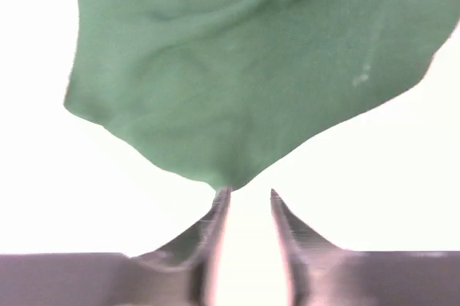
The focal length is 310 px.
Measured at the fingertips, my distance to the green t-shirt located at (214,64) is 98 millimeters.
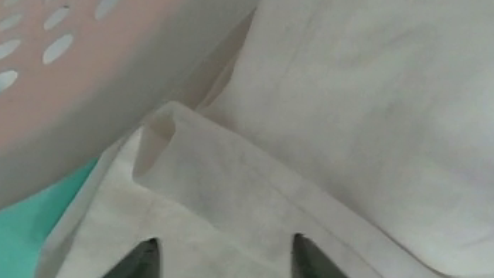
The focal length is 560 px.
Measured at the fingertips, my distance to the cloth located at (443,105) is 107 millimeters.
